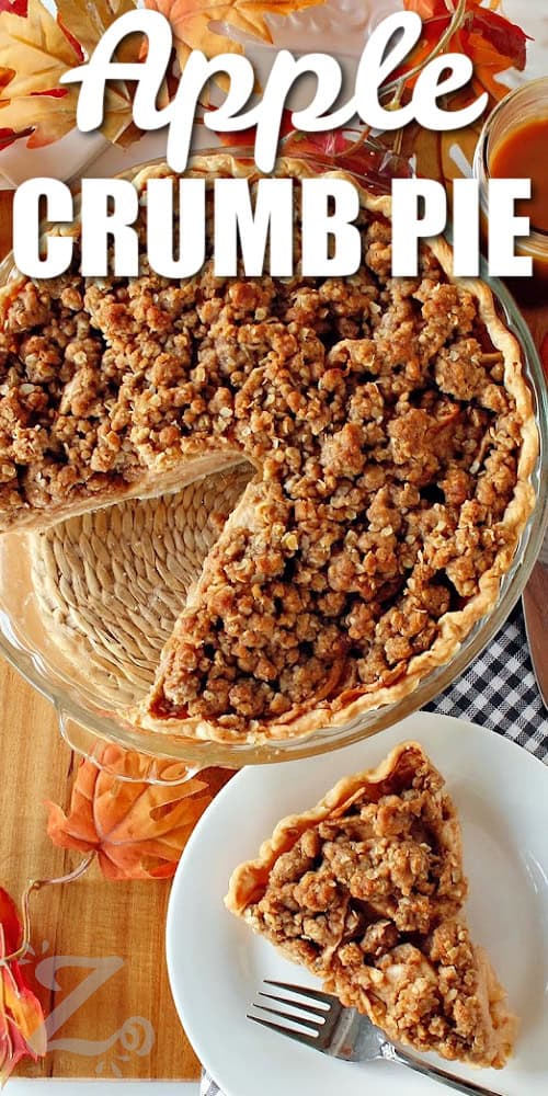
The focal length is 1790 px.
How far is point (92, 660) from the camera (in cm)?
73.6
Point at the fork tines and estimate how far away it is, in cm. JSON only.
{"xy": [305, 1005], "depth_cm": 76.1}
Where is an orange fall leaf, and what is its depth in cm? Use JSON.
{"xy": [130, 814], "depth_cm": 80.9}
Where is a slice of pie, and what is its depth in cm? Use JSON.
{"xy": [383, 909], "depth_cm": 73.2}
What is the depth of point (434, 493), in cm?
66.5
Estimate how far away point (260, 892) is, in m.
0.749
